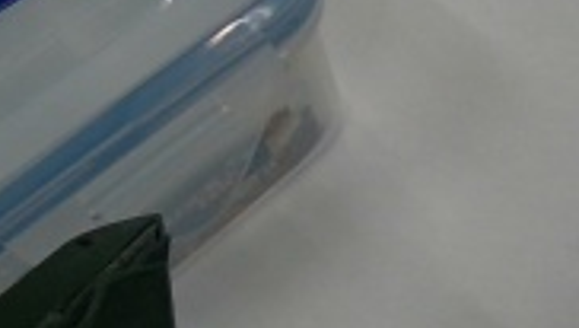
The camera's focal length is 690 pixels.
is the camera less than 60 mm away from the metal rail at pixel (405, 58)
not in the image
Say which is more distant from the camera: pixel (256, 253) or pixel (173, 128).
pixel (256, 253)
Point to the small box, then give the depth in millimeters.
(27, 30), 130 mm
